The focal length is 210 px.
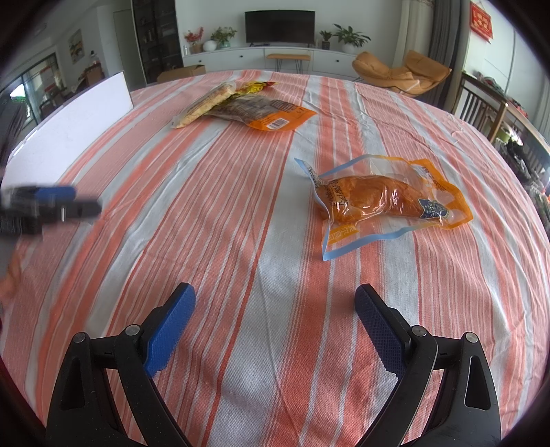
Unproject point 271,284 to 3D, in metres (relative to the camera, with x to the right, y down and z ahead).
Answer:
(-0.001, 0.032, 0.116)

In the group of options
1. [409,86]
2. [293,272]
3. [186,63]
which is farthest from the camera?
[186,63]

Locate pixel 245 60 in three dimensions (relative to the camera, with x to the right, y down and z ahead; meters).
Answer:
(-0.326, -2.081, 2.003)

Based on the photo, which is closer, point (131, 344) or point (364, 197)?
point (131, 344)

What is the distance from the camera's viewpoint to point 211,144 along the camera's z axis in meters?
0.207

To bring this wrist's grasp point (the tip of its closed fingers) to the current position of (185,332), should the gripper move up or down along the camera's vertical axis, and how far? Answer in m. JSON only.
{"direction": "down", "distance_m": 0.020}

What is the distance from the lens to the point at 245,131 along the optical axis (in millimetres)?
222

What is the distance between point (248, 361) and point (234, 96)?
29.5 cm

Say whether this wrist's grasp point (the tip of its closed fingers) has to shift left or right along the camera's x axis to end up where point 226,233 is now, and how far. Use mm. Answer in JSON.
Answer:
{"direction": "left", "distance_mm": 31}

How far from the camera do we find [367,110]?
0.269 metres

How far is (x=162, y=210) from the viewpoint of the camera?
153 mm

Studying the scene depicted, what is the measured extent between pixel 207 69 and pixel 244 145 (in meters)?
2.957

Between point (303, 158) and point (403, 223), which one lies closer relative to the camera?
point (403, 223)

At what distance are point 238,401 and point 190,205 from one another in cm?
13.6

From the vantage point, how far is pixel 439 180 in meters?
0.165

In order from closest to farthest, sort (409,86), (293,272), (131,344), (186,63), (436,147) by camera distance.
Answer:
(131,344)
(293,272)
(436,147)
(409,86)
(186,63)

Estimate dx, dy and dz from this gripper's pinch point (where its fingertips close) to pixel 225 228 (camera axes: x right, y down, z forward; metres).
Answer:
(-0.032, -0.036, 0.011)

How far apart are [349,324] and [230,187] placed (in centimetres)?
13.0

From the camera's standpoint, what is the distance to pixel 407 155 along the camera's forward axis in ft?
0.643

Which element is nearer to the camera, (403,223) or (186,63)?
(403,223)

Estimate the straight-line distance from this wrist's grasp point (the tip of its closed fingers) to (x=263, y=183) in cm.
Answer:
8.2

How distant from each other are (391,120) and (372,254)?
25.0 cm

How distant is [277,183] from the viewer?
0.544 feet

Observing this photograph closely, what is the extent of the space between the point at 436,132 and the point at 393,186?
9.98 inches

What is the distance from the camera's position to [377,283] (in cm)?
11.3

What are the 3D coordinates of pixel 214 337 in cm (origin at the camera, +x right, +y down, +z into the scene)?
(-3.0, 5.7, 9.8)

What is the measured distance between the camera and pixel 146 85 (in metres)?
2.381
